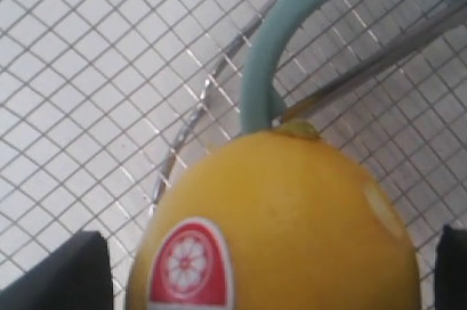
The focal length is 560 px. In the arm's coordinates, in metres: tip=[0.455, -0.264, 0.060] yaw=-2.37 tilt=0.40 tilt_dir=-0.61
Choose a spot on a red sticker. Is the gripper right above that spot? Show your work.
Red sticker: pixel (190, 288)
Spot straight below the gripper: (274, 270)
Offset right in the picture ≈ -0.011 m
Offset up in the picture ≈ 0.004 m
Picture right, in the arm's axes = (cos(yaw), sin(yaw)) = (cos(-2.37), sin(-2.37)) = (-0.717, -0.697)
Picture up, in the arm's axes = (-sin(yaw), cos(yaw)) = (0.697, -0.717)
Move = offset right × picture right + offset up × picture up = -0.011 × (-0.717, -0.697) + 0.004 × (0.697, -0.717) = (0.011, 0.005) m
Target = tip + move = (0.455, -0.264) + (0.011, 0.005) = (0.466, -0.259) m
Length of the move = √(0.011² + 0.005²) = 0.012 m
Lined up (within 0.02 m)? 0.012 < 0.02, so yes
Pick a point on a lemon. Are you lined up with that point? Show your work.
Lemon: pixel (274, 271)
Spot straight below the gripper: (274, 270)
Offset right in the picture ≈ 0.001 m
Offset up in the picture ≈ 0.007 m
Picture right, in the arm's axes = (cos(yaw), sin(yaw)) = (cos(-2.37), sin(-2.37)) = (-0.717, -0.697)
Picture up, in the arm's axes = (-sin(yaw), cos(yaw)) = (0.697, -0.717)
Move = offset right × picture right + offset up × picture up = 0.001 × (-0.717, -0.697) + 0.007 × (0.697, -0.717) = (0.004, -0.006) m
Target = tip + move = (0.455, -0.264) + (0.004, -0.006) = (0.459, -0.270) m
Length of the move = √(0.004² + (-0.006)²) = 0.007 m
Lined up (within 0.02 m)? 0.007 < 0.02, so yes
